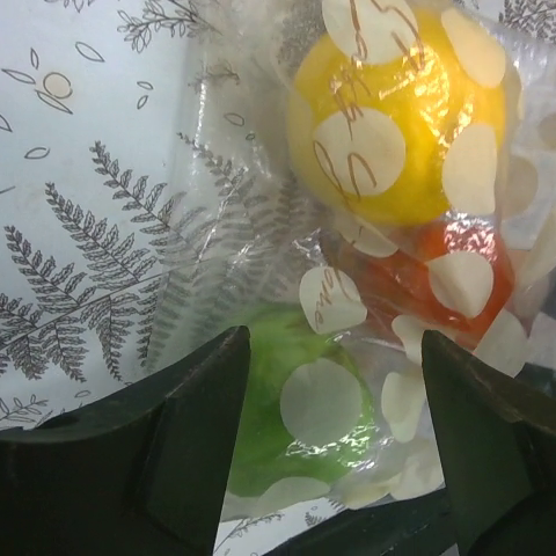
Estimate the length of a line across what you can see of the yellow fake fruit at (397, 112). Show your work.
Physical span: about 7.1 cm
Edge pixels: (289, 98), (504, 127)
Span in the image = sqrt((504 - 289)^2 + (127 - 98)^2) = 217 px
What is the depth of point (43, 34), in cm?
13.0
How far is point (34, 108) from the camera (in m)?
0.134
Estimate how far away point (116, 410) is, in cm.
7.9
